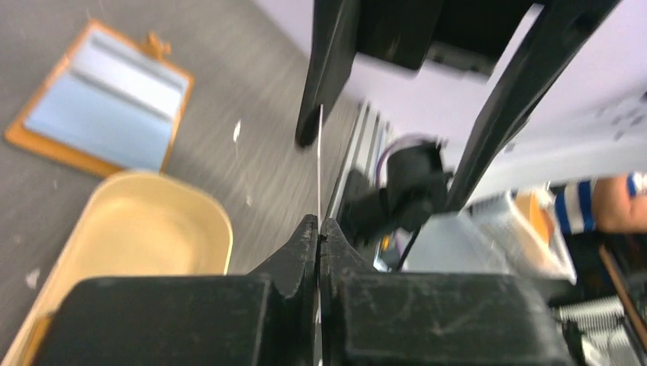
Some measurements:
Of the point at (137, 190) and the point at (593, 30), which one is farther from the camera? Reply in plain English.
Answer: My answer is the point at (137, 190).
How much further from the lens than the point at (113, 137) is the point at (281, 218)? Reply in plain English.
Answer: Just about 10.2 centimetres.
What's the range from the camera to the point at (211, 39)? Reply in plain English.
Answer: Somewhere near 43.3 centimetres.
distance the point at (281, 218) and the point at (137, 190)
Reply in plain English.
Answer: approx 15.8 centimetres
